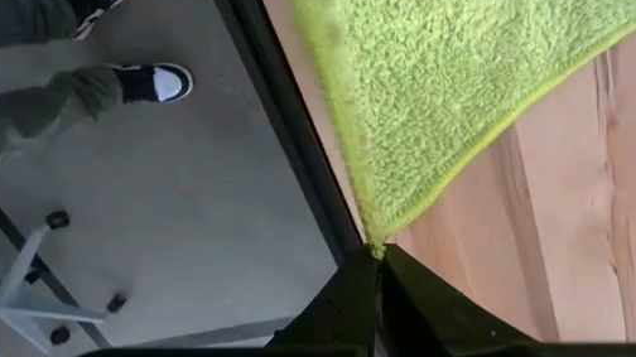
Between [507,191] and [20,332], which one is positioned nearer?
[507,191]

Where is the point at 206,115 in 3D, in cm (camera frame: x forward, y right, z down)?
(111.9, -29.7, -16.8)

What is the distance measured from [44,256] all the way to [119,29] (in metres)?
0.928

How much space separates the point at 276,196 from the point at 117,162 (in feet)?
1.617

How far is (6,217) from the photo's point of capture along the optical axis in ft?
4.770

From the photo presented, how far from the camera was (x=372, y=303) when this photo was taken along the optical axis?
0.233 ft

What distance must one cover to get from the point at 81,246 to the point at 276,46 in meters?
1.517

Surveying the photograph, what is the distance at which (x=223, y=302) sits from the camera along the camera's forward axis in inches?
57.34

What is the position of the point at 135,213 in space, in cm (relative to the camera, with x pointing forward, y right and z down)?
(134.4, -58.4, 11.5)

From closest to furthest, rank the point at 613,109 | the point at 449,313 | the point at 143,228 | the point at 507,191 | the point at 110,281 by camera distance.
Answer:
the point at 449,313, the point at 613,109, the point at 507,191, the point at 143,228, the point at 110,281

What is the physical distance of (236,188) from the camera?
1214 millimetres

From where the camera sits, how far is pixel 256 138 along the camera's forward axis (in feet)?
3.670

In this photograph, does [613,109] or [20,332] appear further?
[20,332]

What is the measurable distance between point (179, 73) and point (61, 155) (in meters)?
0.531

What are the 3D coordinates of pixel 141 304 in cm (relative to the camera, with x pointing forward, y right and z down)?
(154.1, -65.3, 47.1)

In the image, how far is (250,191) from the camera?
120.9cm

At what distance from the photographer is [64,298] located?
157.9 centimetres

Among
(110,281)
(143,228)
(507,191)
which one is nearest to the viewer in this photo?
(507,191)

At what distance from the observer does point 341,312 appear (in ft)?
0.222

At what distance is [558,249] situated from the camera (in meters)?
0.211

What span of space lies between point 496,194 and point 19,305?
5.714 ft

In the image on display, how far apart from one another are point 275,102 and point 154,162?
111.5 cm

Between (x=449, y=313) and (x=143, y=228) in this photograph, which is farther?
(x=143, y=228)
